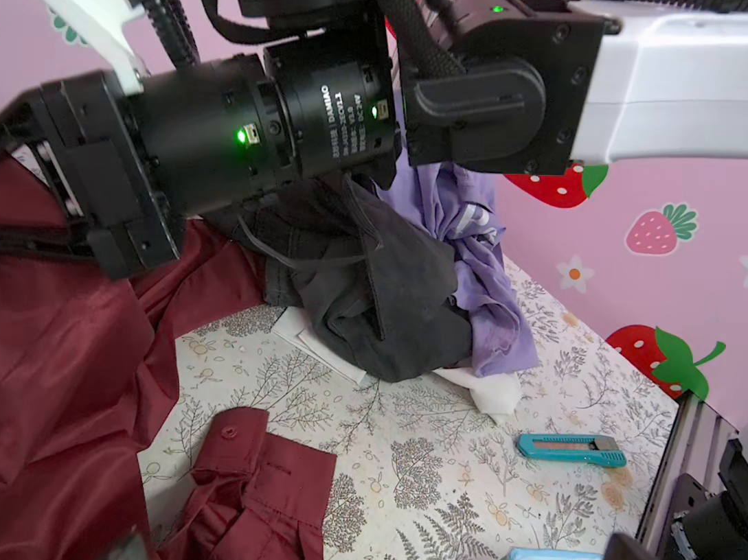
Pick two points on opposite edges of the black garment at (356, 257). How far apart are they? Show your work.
Actual size ≈ 13.1 cm
Edge pixels: (311, 322), (391, 208)
Apparent size = √((391 − 311)² + (322 − 208)²) = 139 px
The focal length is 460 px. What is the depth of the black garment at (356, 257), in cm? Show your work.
Distance from the camera = focal length × actual size / apparent size = 460 × 13.1 / 139 = 43.4 cm
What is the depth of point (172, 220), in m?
0.174
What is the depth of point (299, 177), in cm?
18.8
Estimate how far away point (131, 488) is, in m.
0.260
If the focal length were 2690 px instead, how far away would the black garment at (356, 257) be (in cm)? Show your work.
Distance from the camera = focal length × actual size / apparent size = 2690 × 13.1 / 139 = 253.5 cm
